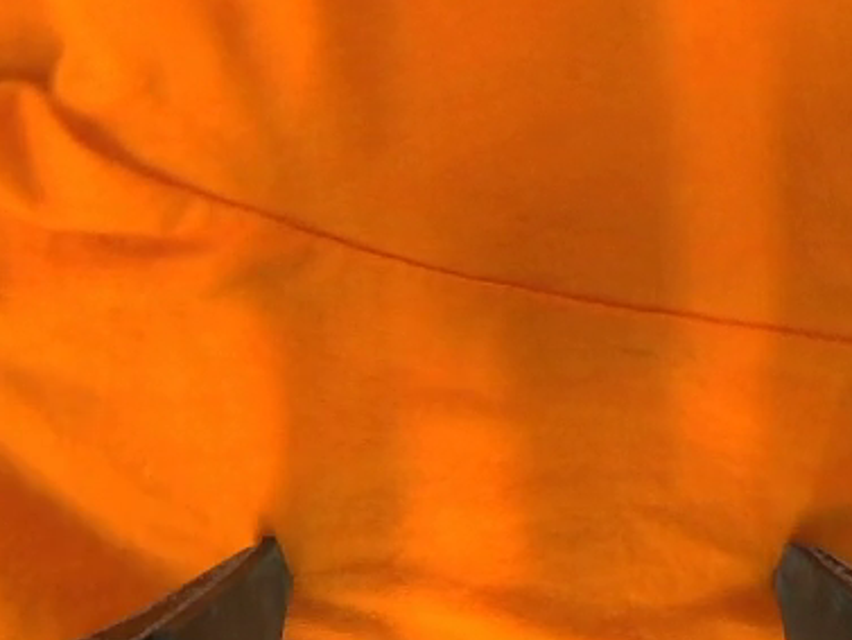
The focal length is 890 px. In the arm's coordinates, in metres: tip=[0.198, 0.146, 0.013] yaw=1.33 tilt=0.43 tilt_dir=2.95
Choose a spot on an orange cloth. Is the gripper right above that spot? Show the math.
Orange cloth: pixel (554, 256)
Going straight down, the gripper lands at: (531, 564)
Error right in the picture ≈ 0.005 m
Error up in the picture ≈ 0.052 m
Picture right, in the arm's axes = (cos(yaw), sin(yaw)) = (cos(1.33), sin(1.33)) = (0.238, 0.971)
Picture up, in the arm's axes = (-sin(yaw), cos(yaw)) = (-0.971, 0.238)
Move = error right * picture right + error up * picture up = 0.005 * (0.238, 0.971) + 0.052 * (-0.971, 0.238) = (-0.049, 0.017) m
Target = tip + move = (0.198, 0.146) + (-0.049, 0.017) = (0.149, 0.163) m
Length of the move = sqrt((-0.049)^2 + 0.017^2) = 0.052 m
Lined up (within 0.02 m)? 0.052 >= 0.02, so no
